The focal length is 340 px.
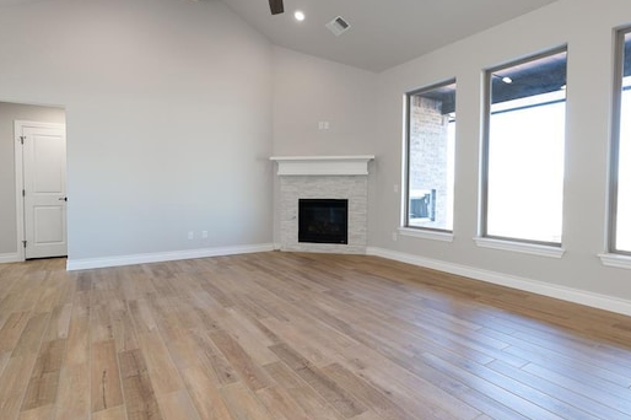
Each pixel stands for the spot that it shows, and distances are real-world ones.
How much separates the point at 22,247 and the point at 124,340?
414 centimetres

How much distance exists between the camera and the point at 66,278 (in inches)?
167

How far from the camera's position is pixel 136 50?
15.9ft

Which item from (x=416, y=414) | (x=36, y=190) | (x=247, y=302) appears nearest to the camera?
(x=416, y=414)

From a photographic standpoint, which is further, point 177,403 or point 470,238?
point 470,238

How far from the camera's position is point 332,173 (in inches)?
237

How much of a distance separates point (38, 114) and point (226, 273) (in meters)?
4.03

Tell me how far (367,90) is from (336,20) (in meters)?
1.39

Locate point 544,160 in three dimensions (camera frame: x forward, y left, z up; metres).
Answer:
(3.98, -2.55, 0.57)

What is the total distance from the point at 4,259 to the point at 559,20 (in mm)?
7907

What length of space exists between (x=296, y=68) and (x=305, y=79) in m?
0.26

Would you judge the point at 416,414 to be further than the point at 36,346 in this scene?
No

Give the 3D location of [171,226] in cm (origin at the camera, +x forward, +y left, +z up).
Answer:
(528, 228, -25)

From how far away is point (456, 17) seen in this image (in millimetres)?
4134

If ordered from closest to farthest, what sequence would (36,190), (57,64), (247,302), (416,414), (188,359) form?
(416,414) < (188,359) < (247,302) < (57,64) < (36,190)

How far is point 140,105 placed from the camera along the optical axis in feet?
16.1

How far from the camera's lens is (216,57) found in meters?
5.56

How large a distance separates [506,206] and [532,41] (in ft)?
6.13

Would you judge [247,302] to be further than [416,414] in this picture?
Yes

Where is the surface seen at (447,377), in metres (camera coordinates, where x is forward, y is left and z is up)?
(2.18, -0.80, -1.02)

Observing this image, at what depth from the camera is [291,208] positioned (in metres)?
6.21

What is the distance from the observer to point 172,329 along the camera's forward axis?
9.05ft

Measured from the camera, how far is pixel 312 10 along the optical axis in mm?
4804
